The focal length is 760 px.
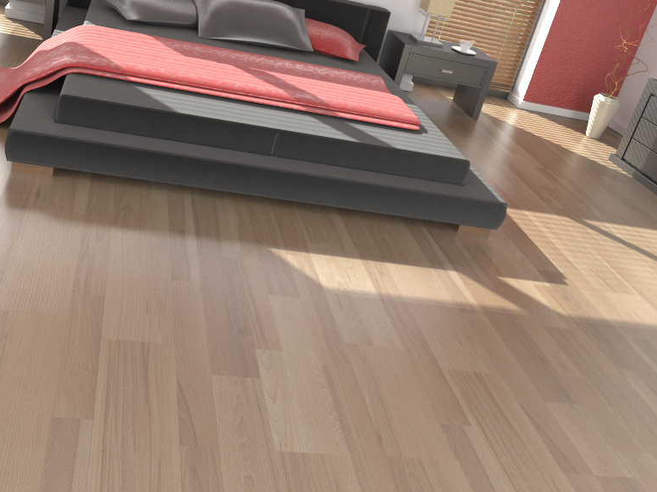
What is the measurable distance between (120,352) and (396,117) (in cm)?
207

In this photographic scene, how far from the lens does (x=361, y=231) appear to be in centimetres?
331

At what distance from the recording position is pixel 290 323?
2.53 meters

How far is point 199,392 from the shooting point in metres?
2.10

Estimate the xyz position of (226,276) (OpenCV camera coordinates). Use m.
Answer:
(-0.36, 0.11, 2.68)

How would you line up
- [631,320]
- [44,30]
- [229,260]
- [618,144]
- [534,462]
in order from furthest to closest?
[618,144] > [44,30] > [631,320] > [229,260] > [534,462]

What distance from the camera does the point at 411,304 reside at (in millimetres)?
2849

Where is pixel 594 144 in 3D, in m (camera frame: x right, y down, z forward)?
(1.96, -0.75, 5.70)

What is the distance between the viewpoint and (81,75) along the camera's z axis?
10.7 ft

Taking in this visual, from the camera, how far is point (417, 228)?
3484 mm

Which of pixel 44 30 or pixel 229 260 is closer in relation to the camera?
pixel 229 260

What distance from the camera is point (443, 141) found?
3709 mm

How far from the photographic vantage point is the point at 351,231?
3.28 m

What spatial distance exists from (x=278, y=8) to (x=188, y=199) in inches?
76.6

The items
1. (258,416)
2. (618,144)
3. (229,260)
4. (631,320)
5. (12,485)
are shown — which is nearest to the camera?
(12,485)

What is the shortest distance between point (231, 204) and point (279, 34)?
172 centimetres

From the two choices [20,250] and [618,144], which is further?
[618,144]

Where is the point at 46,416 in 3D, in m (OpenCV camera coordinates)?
(-0.70, 0.42, 1.87)

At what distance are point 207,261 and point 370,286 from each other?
0.62 m

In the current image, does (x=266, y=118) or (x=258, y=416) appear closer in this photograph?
(x=258, y=416)

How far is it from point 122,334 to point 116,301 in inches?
6.8

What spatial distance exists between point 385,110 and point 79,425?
2385 millimetres

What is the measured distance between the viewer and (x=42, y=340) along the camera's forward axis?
211 centimetres
